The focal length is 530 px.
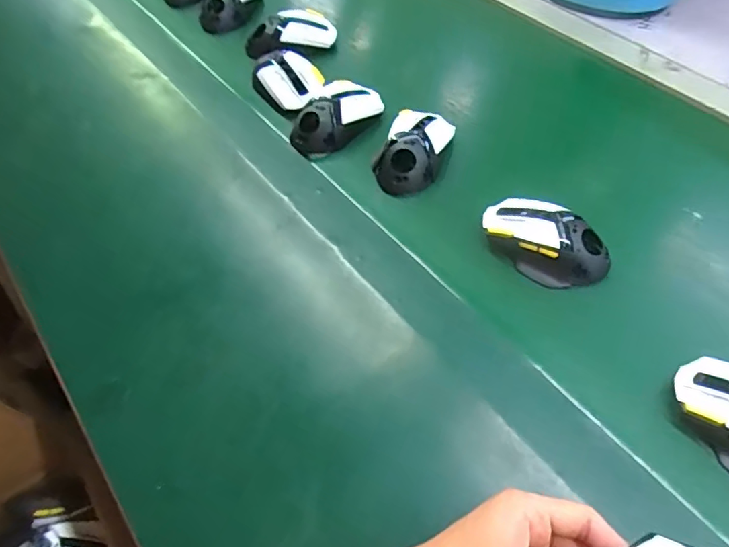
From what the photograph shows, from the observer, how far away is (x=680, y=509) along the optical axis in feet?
1.19

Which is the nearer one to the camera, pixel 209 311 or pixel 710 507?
pixel 710 507

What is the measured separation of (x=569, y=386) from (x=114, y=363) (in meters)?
0.36

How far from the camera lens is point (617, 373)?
0.42 meters

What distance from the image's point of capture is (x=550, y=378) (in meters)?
0.42

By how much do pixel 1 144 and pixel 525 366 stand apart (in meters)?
0.54

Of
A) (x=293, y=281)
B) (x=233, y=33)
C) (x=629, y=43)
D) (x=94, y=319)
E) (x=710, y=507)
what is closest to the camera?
(x=710, y=507)

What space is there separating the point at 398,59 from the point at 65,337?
150.4cm

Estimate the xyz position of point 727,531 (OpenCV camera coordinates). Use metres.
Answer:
(0.249, 0.178, 0.348)

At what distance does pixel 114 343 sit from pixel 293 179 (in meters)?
0.24

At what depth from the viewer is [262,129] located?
2.071 feet

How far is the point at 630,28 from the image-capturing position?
2.243 feet

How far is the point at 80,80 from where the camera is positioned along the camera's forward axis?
668 millimetres

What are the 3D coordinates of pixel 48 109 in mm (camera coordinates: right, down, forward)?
(-348, -182, 611)

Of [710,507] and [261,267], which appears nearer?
[710,507]

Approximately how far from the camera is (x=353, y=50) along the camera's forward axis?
5.249 feet

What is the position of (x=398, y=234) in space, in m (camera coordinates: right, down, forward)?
(0.034, -0.038, 0.518)

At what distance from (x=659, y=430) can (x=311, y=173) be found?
1.312 ft

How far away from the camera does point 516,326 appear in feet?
1.46

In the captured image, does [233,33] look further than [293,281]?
Yes

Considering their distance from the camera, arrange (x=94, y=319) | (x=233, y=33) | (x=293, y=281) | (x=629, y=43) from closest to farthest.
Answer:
(x=94, y=319), (x=293, y=281), (x=629, y=43), (x=233, y=33)

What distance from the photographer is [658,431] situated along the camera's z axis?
38.8cm

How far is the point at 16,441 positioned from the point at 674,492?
0.73 meters
